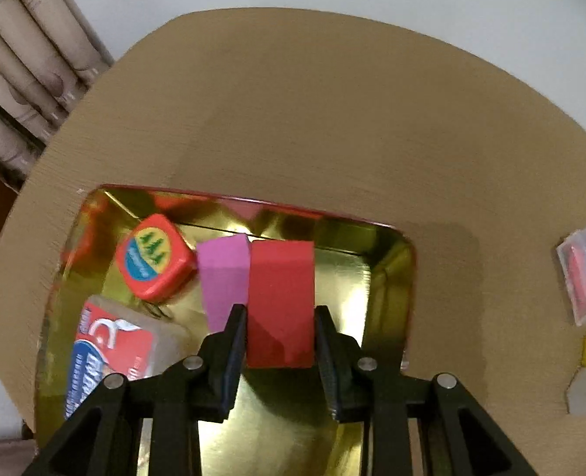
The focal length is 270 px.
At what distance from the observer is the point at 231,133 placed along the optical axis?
0.208 m

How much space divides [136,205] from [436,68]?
31.7 centimetres

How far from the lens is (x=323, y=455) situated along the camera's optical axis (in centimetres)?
12.5

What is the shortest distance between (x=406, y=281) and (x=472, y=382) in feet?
0.318

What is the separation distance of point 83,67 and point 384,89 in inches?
28.39

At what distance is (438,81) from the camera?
0.215 meters

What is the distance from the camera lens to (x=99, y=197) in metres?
0.142

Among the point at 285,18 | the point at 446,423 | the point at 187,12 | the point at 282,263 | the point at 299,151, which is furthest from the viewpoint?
the point at 187,12

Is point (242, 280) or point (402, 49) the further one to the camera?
point (402, 49)

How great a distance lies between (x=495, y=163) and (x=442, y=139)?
0.055m

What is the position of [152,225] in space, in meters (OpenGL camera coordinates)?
(-0.091, 0.008, -0.158)

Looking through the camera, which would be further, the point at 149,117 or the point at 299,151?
the point at 149,117

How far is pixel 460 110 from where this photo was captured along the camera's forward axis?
0.658ft

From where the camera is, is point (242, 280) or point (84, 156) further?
point (84, 156)

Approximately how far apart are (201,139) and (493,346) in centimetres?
27.7

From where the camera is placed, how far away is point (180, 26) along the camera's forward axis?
1.008 feet

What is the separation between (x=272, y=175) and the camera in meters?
0.191

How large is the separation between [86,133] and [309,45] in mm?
286

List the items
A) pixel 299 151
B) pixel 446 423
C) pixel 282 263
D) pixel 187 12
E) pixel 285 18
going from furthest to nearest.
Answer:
pixel 187 12 → pixel 285 18 → pixel 299 151 → pixel 282 263 → pixel 446 423

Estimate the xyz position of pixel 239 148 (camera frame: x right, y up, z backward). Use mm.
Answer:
(-41, 71, -203)

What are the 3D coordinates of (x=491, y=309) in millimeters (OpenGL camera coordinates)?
(138, -49, -144)

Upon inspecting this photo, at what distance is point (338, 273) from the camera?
0.162 metres

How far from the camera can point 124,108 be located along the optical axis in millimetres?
244
